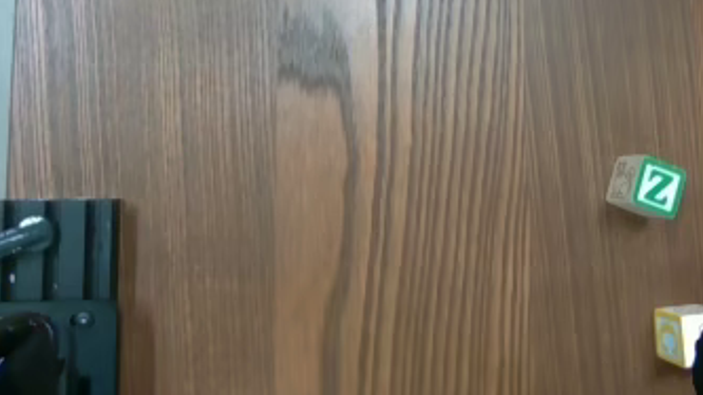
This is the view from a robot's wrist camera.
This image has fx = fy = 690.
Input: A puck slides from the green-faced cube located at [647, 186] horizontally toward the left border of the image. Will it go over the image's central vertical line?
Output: Yes.
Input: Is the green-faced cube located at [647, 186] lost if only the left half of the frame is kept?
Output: Yes.
